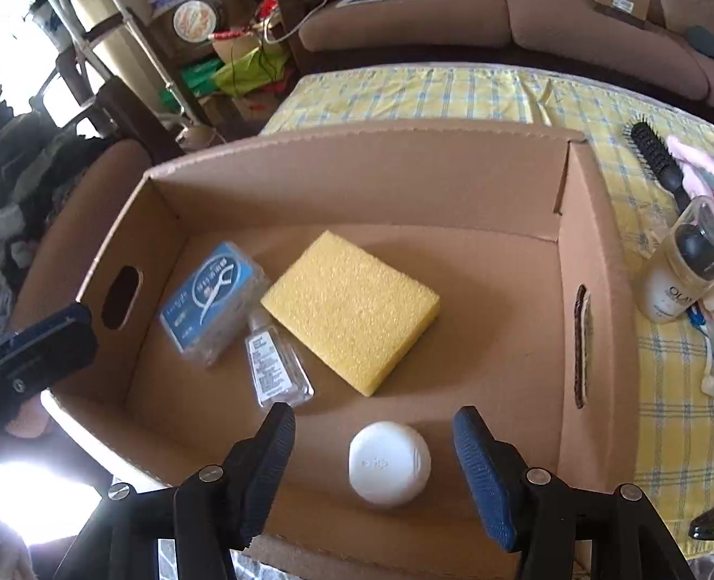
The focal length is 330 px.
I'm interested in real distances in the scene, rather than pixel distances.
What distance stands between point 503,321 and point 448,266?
0.056 m

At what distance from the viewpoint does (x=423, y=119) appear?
7.29 inches

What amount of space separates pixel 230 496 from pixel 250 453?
16mm

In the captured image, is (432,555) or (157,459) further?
(157,459)

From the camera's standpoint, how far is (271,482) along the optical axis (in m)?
0.078

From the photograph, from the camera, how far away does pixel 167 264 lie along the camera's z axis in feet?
0.998

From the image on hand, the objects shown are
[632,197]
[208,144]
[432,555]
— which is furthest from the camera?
[208,144]

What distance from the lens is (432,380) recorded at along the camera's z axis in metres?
0.195

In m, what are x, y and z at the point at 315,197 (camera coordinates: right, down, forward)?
(-0.033, -0.072, 0.254)

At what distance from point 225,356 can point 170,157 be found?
72.6 centimetres

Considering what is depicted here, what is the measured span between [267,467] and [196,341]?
17.0 centimetres

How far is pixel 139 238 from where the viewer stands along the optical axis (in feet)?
0.868

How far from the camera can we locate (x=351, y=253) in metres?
0.222

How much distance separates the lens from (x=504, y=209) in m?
0.213

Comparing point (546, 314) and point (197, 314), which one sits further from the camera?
point (197, 314)

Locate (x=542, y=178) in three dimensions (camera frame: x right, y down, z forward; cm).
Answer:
(11.5, -7.4, 18.0)

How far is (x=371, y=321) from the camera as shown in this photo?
7.66 inches

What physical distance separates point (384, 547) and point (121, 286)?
0.292 metres

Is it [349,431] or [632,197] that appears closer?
[349,431]

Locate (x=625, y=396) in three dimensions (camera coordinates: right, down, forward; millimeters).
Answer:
(96, 36, 86)

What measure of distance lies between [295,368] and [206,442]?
95 millimetres

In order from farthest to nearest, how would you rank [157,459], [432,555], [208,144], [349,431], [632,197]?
[208,144]
[632,197]
[349,431]
[157,459]
[432,555]

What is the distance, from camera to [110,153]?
59.1cm
